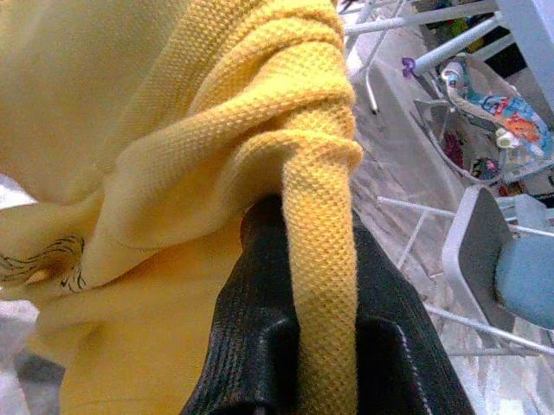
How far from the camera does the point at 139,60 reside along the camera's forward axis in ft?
0.289

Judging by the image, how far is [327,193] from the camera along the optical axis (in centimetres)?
5.9

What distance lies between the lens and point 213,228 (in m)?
0.088

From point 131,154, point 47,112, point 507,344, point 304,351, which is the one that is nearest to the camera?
point 304,351

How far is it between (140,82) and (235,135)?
41 millimetres

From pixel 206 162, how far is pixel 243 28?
0.026 meters

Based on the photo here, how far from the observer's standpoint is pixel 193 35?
0.234ft

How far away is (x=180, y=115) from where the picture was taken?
0.273ft

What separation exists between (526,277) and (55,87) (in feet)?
3.466

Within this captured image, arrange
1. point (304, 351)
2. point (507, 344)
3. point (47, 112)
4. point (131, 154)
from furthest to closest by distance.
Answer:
point (507, 344), point (47, 112), point (131, 154), point (304, 351)

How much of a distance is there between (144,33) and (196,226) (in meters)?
0.048

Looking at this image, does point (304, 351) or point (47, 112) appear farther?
point (47, 112)

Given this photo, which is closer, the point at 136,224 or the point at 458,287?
the point at 136,224

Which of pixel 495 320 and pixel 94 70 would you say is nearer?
pixel 94 70

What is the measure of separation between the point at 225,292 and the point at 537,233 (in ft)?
4.054

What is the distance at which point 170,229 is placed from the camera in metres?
0.092

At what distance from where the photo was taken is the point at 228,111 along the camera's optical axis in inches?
2.45

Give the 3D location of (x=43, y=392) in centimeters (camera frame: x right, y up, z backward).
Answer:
(-44.2, -36.3, -66.7)

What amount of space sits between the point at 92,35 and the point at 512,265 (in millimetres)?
1065

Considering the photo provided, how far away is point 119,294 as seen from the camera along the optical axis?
14.0 cm

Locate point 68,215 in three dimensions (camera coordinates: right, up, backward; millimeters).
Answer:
(-81, -5, -137)

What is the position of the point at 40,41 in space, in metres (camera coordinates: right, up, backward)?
(-0.071, 0.048, -0.105)

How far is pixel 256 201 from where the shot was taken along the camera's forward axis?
0.251ft
